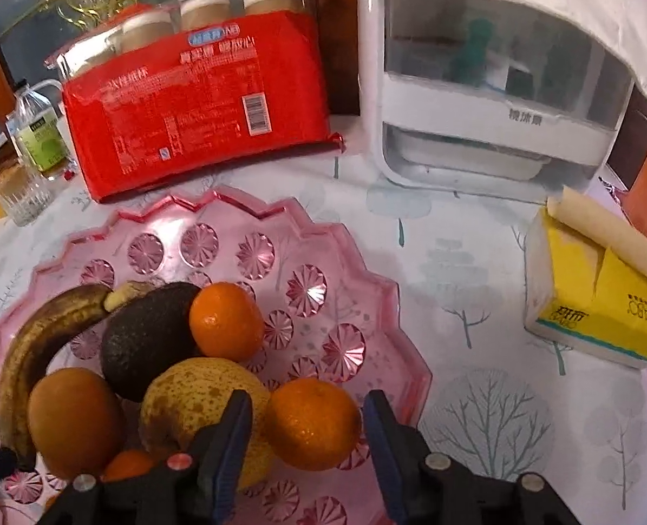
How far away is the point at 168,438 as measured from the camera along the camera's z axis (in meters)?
0.120

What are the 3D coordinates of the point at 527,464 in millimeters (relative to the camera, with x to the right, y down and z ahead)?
(128, 116, 145)

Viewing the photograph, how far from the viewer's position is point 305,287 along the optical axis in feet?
0.605

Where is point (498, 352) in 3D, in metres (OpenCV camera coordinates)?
(0.120, 0.057, 0.196)

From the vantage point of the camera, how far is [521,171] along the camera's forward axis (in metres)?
0.281

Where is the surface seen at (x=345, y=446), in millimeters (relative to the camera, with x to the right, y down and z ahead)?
(9, 68, 108)

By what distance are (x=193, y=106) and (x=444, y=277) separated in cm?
27.8

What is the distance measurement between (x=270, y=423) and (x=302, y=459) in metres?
0.019

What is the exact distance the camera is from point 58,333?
153mm

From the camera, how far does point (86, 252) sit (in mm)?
197

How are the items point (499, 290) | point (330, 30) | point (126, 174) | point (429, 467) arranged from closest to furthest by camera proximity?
point (429, 467)
point (499, 290)
point (126, 174)
point (330, 30)

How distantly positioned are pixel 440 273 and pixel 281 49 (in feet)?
0.846

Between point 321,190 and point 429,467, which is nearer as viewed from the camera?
point 429,467

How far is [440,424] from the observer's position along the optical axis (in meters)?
0.169

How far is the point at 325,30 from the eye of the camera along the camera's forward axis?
0.339 metres

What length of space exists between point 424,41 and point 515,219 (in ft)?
0.599

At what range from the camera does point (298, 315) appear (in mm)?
184

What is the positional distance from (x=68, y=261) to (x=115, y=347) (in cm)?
9.3

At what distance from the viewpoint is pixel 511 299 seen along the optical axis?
0.223 metres

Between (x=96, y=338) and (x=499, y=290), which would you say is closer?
(x=96, y=338)

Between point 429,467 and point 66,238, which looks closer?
point 429,467

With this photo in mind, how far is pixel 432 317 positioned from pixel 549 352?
0.313 ft

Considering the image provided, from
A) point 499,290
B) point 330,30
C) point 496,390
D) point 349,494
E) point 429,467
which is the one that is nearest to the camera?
point 429,467
